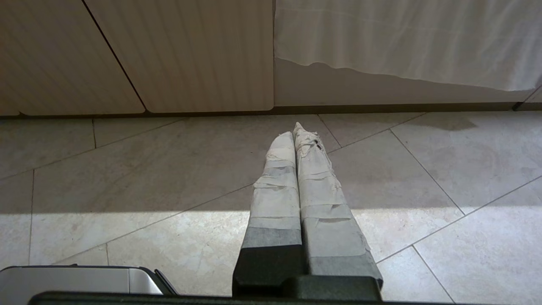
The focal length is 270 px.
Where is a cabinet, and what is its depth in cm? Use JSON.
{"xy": [190, 54], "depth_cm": 72.8}
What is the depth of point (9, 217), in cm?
77.2
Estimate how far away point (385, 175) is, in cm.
82.6
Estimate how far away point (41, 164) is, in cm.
87.4
